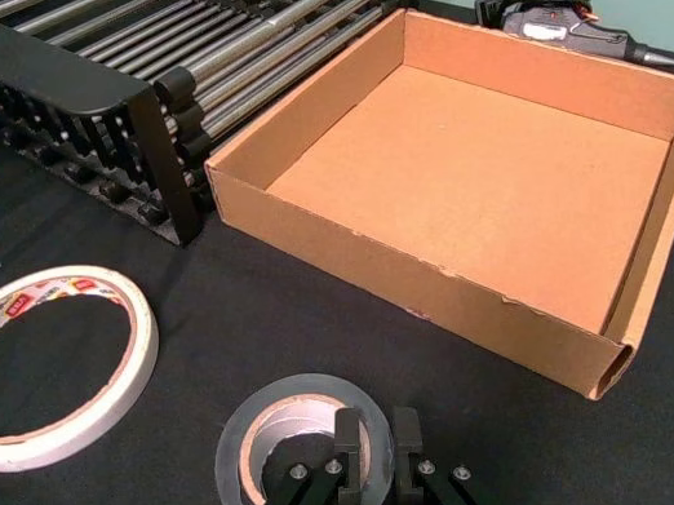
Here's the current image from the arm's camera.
what depth is the surface at x=367, y=20 at
[A] 8.3 centimeters
[B] 33.6 centimeters
[C] 16.7 centimeters
Answer: [B] 33.6 centimeters
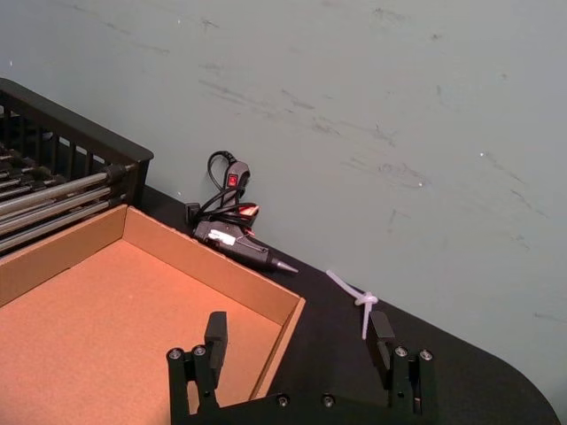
what depth is the surface at x=129, y=173 at
[A] 33.7 centimeters
[B] 19.9 centimeters
Answer: [A] 33.7 centimeters
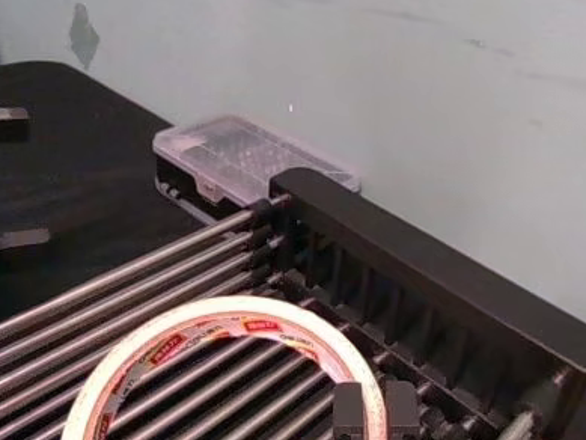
what depth is the surface at x=47, y=348 at
[A] 65.3 centimeters
[B] 138.5 centimeters
[C] 293.5 centimeters
[D] 30.8 centimeters
Answer: [D] 30.8 centimeters
